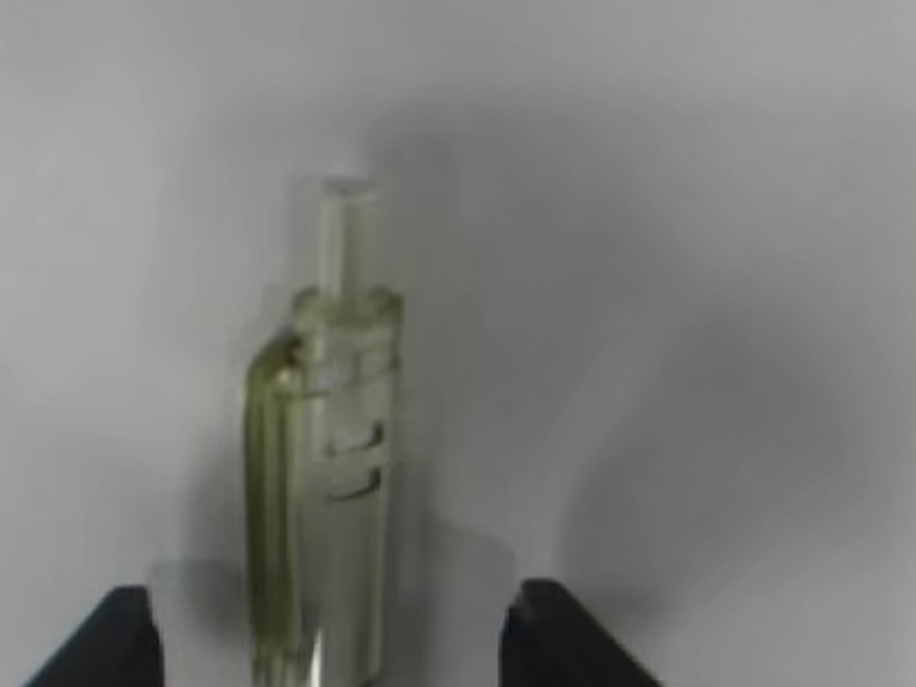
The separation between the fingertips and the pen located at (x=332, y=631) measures 0.006 metres.
